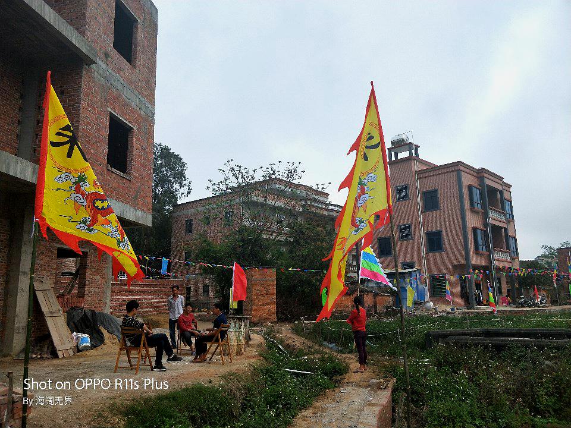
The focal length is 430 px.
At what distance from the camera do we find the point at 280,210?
83.6ft

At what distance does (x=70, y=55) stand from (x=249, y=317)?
38.0 feet

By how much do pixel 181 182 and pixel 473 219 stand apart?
24844 millimetres

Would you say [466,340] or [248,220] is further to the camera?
[248,220]

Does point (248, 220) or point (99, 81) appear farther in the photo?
point (248, 220)

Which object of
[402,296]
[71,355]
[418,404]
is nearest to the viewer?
[418,404]

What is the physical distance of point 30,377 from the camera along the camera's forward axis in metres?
7.13

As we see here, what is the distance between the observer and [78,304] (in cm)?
1188

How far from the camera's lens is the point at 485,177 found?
115 feet

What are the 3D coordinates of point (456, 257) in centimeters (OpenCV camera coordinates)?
(1299, 332, 3241)

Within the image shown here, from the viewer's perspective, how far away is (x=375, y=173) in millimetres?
6805

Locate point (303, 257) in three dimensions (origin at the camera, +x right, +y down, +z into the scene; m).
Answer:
(0.94, 2.34, 22.80)

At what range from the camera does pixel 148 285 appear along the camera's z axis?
68.4ft

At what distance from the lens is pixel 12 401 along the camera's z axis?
14.0ft

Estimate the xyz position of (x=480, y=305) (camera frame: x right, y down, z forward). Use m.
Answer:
(15.39, 7.19, 33.59)

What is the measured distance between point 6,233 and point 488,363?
11078 mm

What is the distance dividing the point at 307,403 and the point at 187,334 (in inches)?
138

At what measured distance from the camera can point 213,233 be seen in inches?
1299

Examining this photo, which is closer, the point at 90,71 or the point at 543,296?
the point at 90,71

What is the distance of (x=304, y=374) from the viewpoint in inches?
376

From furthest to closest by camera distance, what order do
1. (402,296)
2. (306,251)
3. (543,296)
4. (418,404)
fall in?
(543,296), (402,296), (306,251), (418,404)

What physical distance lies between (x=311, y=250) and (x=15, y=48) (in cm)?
1588

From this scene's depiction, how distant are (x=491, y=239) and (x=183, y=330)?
1215 inches
